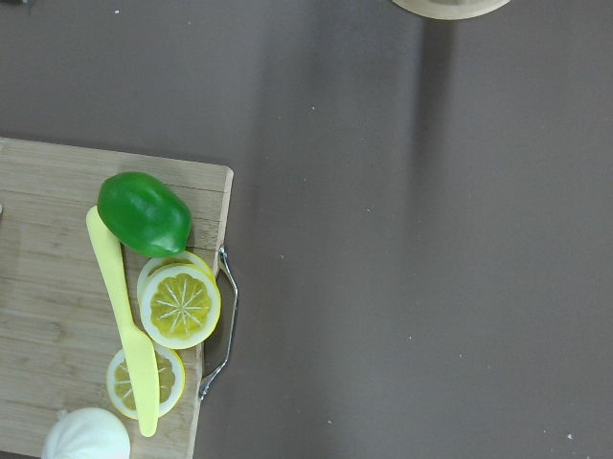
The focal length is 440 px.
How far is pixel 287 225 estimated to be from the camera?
345mm

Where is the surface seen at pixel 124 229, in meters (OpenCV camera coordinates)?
(-0.120, 0.001, 0.292)

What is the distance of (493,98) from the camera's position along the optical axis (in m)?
0.341

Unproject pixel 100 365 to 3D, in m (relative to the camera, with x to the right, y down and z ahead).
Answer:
(-0.156, 0.103, 0.332)

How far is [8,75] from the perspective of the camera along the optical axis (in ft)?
1.203

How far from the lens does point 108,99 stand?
0.360 meters

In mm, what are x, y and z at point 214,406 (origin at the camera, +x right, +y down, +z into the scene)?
(-72, 138, 340)

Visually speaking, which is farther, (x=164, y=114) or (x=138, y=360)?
(x=164, y=114)

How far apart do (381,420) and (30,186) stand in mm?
325

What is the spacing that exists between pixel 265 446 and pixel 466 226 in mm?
227

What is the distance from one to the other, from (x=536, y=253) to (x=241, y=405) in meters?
0.252

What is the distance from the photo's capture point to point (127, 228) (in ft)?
0.956

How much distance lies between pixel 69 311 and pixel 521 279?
34.2cm

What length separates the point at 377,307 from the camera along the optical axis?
0.338 m

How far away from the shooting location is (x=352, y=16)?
1.154ft

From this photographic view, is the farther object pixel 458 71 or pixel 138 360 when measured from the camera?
pixel 458 71

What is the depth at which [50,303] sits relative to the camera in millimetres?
337

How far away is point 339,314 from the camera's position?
33.9 centimetres

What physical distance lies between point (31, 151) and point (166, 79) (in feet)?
0.392

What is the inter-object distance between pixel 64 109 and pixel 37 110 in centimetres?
2.3
